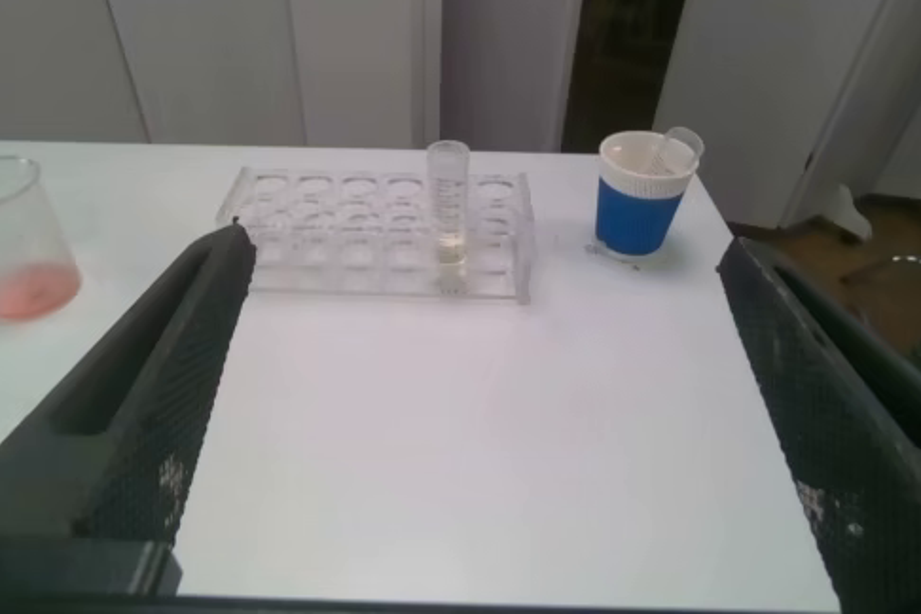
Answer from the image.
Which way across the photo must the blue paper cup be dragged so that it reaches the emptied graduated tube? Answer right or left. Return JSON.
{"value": "left"}
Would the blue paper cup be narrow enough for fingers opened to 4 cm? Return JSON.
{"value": false}
